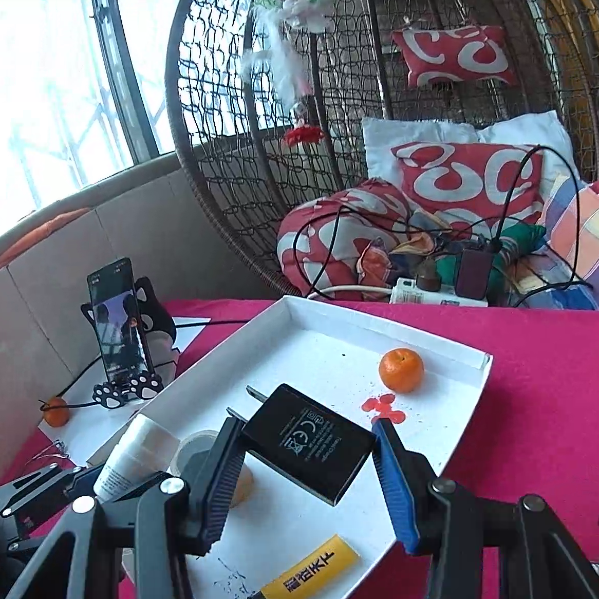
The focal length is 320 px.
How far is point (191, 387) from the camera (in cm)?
31.9
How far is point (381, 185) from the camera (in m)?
0.658
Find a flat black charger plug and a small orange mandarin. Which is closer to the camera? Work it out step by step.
Flat black charger plug: pixel (309, 441), depth ≈ 10.8 cm
Small orange mandarin: pixel (401, 370), depth ≈ 26.3 cm
Comparison: 10.8 < 26.3
Answer: flat black charger plug
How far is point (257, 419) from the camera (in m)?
0.113
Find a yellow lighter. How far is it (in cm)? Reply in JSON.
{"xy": [306, 573], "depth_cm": 16.2}
